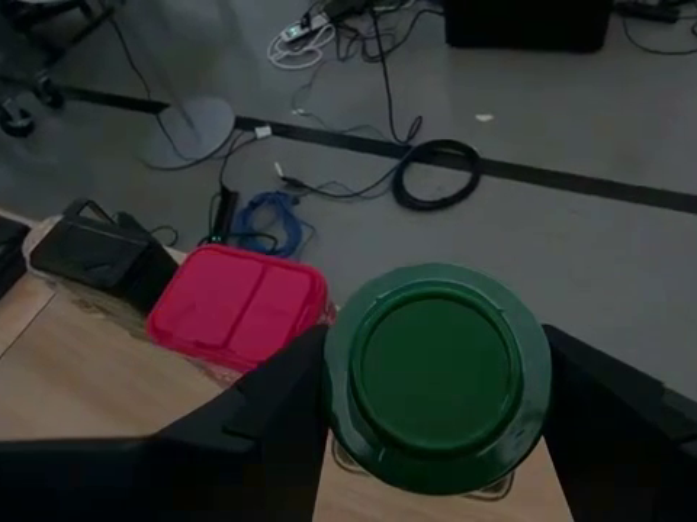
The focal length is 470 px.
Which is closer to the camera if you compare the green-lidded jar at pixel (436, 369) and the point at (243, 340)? green-lidded jar at pixel (436, 369)
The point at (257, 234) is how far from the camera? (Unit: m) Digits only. 1.5
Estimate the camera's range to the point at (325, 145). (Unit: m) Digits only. 1.7
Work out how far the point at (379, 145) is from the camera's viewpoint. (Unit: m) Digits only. 1.7
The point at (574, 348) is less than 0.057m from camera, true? No.
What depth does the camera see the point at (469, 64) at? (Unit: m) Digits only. 1.8
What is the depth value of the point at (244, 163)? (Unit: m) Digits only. 1.8
